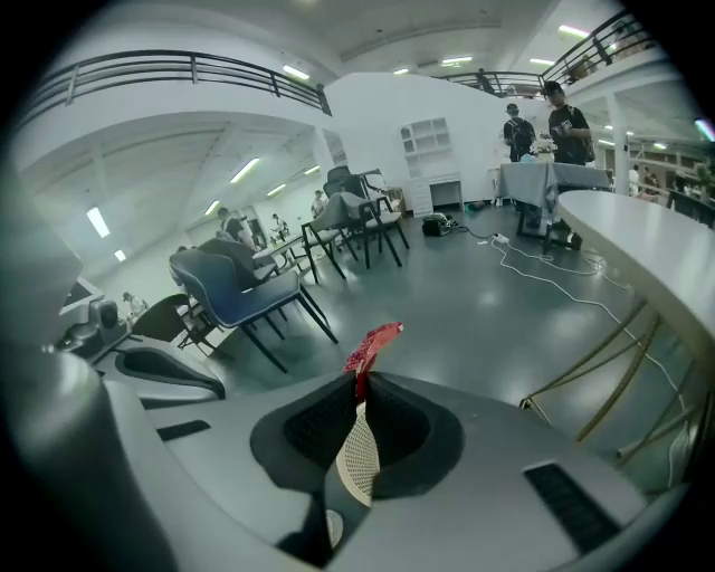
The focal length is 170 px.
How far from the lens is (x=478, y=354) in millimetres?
673

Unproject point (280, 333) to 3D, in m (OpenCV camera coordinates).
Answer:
(-0.600, 0.359, 1.196)

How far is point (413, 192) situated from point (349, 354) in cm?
346.1

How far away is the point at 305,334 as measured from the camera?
118.6cm

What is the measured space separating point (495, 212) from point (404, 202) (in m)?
2.046

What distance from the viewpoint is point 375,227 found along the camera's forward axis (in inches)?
61.16

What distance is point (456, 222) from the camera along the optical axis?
2.226 m

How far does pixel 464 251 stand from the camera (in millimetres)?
1536

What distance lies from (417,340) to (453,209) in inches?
141.05

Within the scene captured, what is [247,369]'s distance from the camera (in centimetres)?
101.7

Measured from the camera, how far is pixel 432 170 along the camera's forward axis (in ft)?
10.260

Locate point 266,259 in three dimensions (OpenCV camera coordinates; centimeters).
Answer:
(-125.2, -36.0, 208.7)

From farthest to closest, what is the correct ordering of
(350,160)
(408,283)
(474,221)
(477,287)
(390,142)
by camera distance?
1. (350,160)
2. (390,142)
3. (474,221)
4. (408,283)
5. (477,287)

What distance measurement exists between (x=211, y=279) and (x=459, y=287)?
5.235ft

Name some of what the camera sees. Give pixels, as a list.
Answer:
- red wrapper [371, 345]

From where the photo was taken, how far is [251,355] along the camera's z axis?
1.133 metres

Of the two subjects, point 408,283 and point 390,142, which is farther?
point 390,142

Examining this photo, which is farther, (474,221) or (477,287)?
(474,221)
